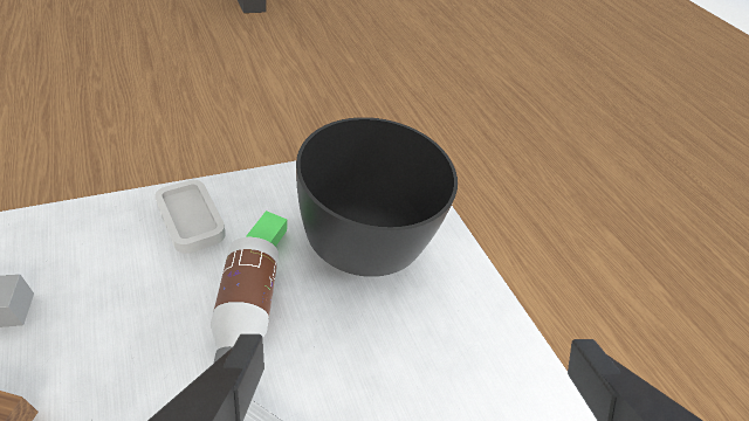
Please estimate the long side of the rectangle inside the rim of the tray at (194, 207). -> Approx. 7.5 cm
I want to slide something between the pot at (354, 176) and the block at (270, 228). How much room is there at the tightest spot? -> Approx. 1.6 cm
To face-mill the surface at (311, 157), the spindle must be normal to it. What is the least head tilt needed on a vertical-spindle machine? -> Approx. 85 degrees
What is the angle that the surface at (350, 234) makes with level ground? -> Approx. 87 degrees
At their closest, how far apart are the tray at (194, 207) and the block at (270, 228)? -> Approx. 2.8 cm
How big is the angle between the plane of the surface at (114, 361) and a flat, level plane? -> Approx. 0 degrees
